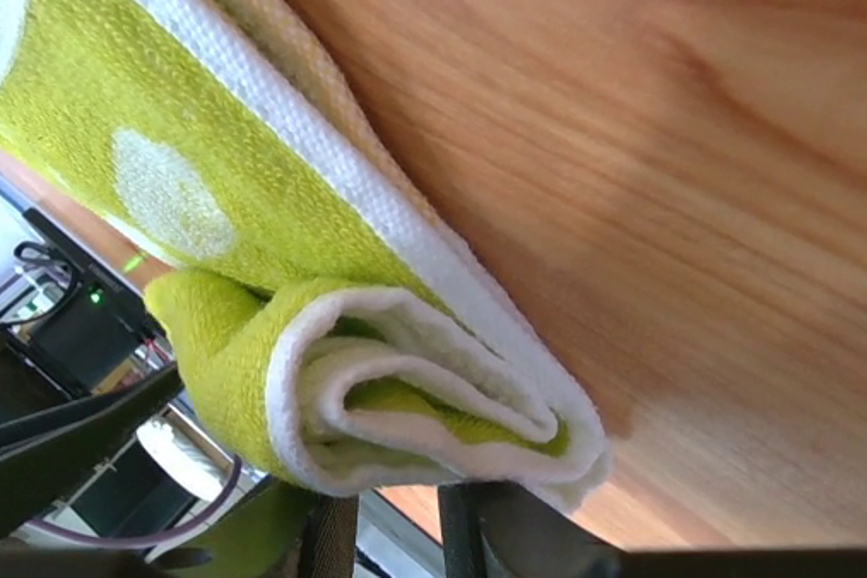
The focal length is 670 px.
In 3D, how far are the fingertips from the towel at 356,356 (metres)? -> 0.056 metres
